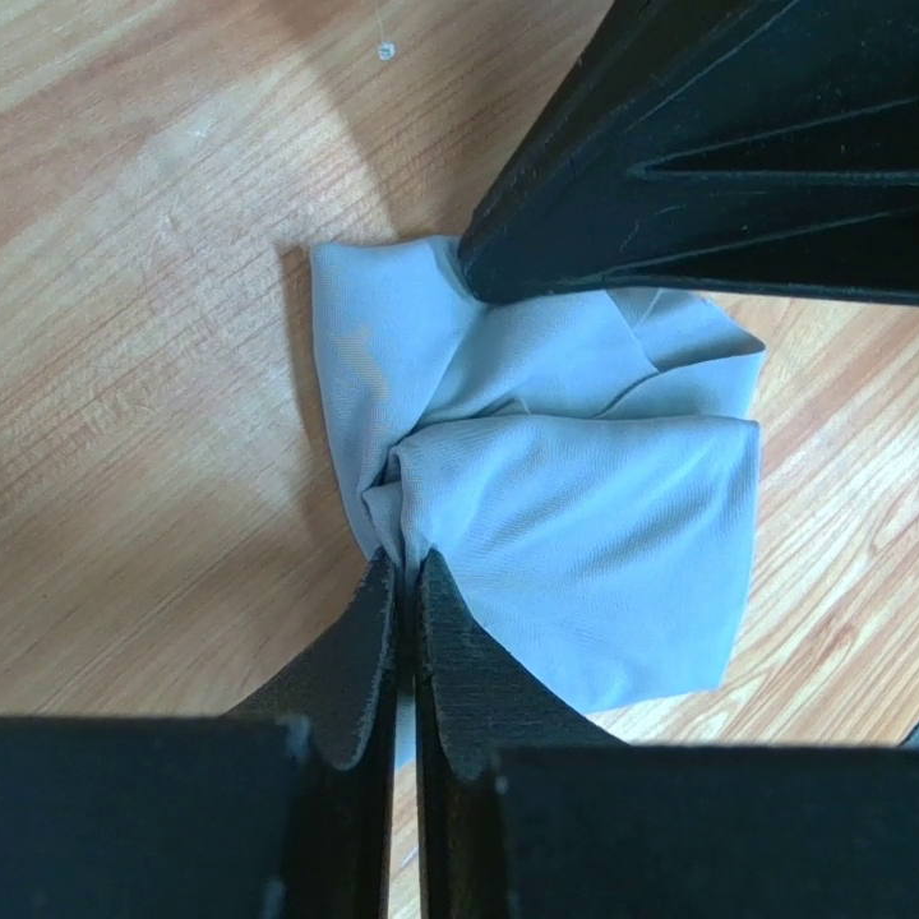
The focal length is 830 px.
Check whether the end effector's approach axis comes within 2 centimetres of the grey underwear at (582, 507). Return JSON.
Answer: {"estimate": false}
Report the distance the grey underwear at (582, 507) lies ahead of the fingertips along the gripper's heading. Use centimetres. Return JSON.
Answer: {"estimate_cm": 1.2}
